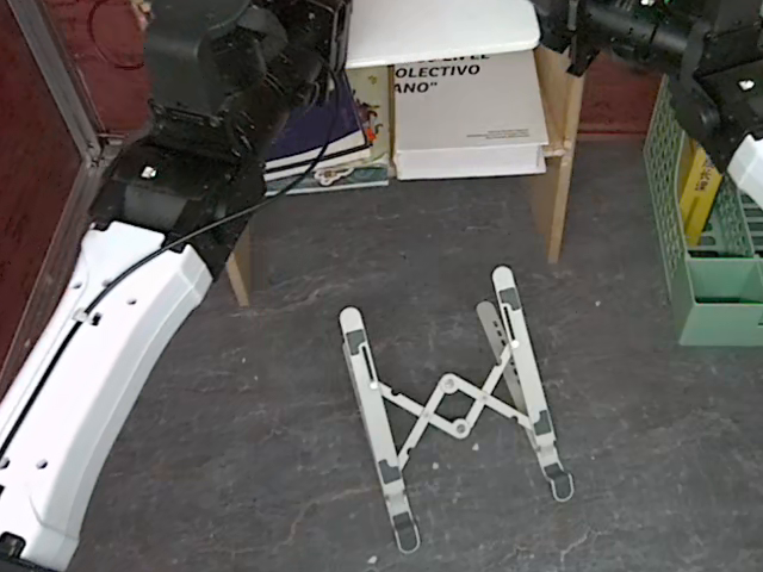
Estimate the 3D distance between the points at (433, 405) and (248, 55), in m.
0.493
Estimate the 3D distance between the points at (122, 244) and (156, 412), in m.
0.537
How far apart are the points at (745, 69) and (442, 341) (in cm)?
52.3
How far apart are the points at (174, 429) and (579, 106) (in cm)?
56.5
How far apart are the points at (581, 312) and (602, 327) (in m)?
0.033
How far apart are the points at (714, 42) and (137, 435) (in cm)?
72.8
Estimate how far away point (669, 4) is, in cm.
65.0
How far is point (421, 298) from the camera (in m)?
1.067
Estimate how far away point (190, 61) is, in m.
0.480
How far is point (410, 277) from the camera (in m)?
1.081
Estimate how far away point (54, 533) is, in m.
0.427
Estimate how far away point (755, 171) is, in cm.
60.7
